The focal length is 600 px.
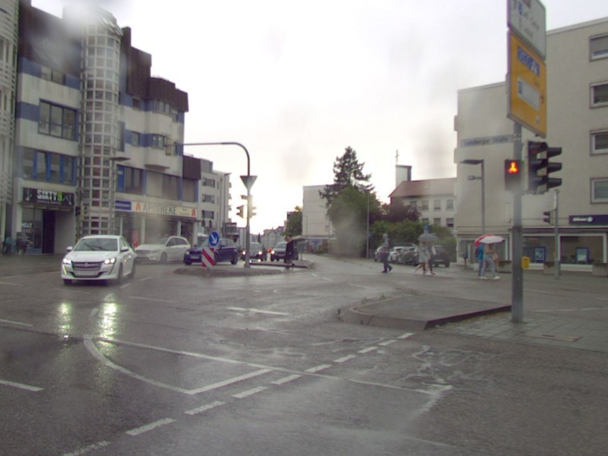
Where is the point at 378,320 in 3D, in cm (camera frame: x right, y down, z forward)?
(124, 154, 1065)

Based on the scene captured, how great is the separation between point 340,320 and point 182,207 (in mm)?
43908

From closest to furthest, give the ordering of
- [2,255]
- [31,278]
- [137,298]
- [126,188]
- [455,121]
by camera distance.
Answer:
[137,298]
[31,278]
[2,255]
[126,188]
[455,121]

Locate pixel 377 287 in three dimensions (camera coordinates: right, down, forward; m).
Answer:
(2.24, 1.82, 19.60)

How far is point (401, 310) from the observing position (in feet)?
38.0

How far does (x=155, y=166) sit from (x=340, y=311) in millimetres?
38926

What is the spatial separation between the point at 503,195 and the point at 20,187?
3662cm

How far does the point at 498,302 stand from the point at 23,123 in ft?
110

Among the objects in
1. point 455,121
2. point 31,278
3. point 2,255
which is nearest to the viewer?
point 31,278

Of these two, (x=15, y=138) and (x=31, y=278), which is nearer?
(x=31, y=278)

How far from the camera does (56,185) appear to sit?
4031 centimetres

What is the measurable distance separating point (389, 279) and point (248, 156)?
29.1ft

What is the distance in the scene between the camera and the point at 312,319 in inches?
450

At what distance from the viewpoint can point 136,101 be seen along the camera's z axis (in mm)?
47982

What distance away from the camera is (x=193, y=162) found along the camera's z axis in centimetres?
5492

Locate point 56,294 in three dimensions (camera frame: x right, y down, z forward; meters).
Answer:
(-6.24, 1.66, 14.50)

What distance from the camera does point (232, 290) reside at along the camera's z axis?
690 inches

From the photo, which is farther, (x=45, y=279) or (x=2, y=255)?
(x=2, y=255)

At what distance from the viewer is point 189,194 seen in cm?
5456

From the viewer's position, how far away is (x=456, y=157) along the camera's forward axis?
53.3 m

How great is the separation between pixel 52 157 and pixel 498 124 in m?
34.9

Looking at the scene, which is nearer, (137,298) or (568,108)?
(137,298)

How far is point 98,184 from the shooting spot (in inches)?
1639
